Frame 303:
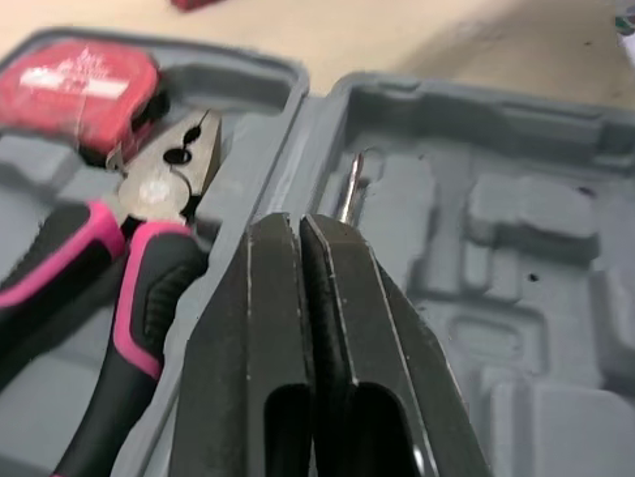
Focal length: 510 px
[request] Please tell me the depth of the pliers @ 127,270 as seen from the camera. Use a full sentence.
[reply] From the lens, the pliers @ 127,270 are about 12.9 cm away.
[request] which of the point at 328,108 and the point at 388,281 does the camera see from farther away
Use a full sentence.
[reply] Of the point at 328,108 and the point at 388,281, the more distant from the viewpoint is the point at 328,108.
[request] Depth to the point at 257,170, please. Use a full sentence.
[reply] In this image, the depth of the point at 257,170 is roughly 15.9 cm.
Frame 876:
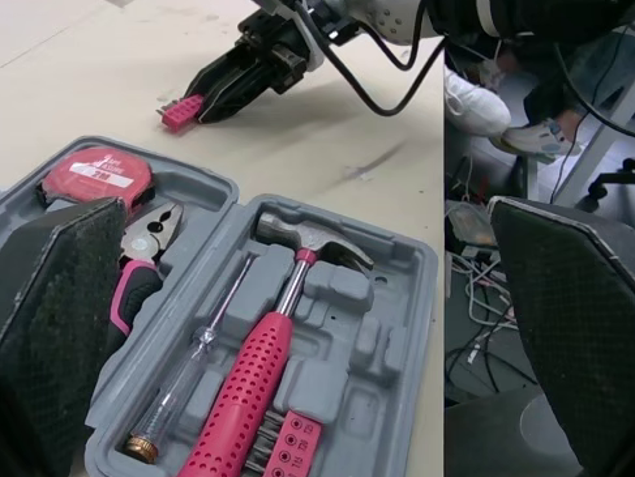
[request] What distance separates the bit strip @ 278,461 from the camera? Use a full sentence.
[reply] Seen from the camera, the bit strip @ 278,461 lies at a depth of 20.3 cm.
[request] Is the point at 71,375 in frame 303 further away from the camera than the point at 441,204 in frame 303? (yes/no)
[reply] no
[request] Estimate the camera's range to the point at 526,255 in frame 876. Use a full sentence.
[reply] The point at 526,255 in frame 876 appears at a camera distance of 8.9 cm.
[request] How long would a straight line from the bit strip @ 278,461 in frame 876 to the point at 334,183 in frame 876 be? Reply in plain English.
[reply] Straight-line distance, the bit strip @ 278,461 in frame 876 to the point at 334,183 in frame 876: 23.5 cm.
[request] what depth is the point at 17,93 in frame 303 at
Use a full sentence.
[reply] The z-distance from the camera to the point at 17,93 in frame 303 is 17.4 cm.
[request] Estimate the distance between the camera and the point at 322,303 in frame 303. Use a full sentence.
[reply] Along the camera's viewing axis, the point at 322,303 in frame 303 is 7.0 cm out.
